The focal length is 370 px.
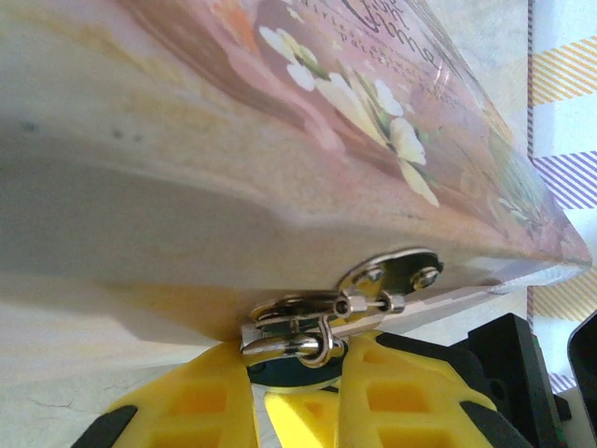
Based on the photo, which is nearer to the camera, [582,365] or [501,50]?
[582,365]

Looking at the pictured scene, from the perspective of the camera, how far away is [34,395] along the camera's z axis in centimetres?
15.0

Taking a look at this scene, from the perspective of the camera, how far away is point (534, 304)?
1.982 feet

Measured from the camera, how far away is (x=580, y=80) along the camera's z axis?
56.5cm

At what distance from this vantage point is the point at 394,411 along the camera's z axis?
0.208ft

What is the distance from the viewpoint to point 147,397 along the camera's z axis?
6.5 centimetres

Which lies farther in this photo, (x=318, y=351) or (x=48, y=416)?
(x=48, y=416)

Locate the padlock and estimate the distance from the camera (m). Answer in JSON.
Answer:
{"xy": [292, 345], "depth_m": 0.074}

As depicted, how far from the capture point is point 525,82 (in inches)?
21.61

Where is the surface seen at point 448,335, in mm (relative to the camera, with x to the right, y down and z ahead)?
(163, 116, 384)

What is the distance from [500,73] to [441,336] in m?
0.358

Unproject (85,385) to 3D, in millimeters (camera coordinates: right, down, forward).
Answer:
(-93, 72, 163)

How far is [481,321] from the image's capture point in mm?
439

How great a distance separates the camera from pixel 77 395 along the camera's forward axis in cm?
16.1

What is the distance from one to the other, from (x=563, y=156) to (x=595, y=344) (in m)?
0.605

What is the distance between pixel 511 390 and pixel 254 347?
0.108m

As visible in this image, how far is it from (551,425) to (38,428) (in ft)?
0.647

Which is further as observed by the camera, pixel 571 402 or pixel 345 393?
pixel 571 402
